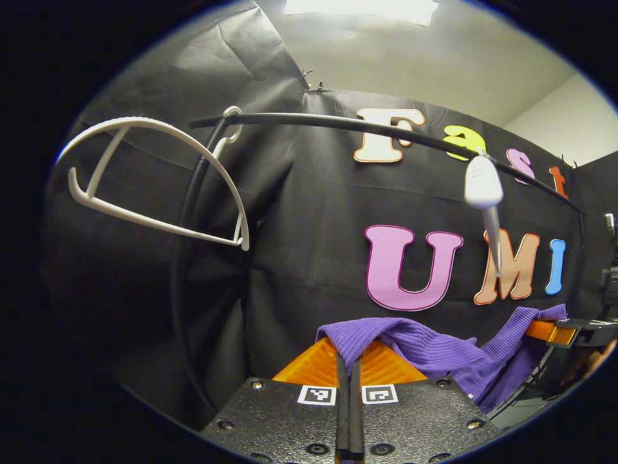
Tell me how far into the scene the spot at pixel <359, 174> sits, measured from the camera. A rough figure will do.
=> I'd say 62 cm.
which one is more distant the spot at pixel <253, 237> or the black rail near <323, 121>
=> Farther: the spot at pixel <253, 237>
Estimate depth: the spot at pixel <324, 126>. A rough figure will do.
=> 21 cm from the camera.
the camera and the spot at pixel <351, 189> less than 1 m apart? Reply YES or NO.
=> YES
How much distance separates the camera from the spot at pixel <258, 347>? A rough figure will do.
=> 50 cm from the camera.
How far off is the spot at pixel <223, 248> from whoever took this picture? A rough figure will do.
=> Close to 47 cm.
